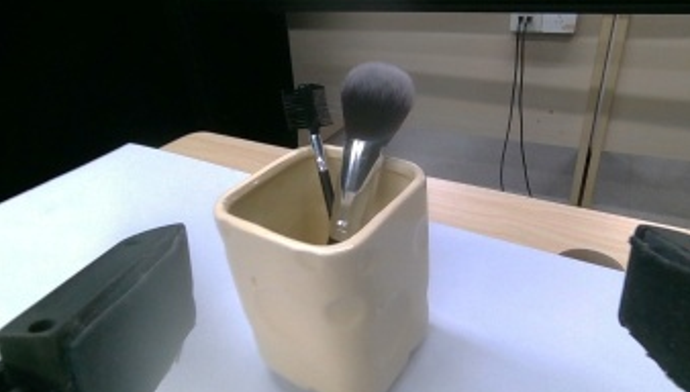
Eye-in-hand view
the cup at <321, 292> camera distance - 7 inches.
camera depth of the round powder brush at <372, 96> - 8 inches.
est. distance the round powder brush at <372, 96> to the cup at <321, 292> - 4 inches.
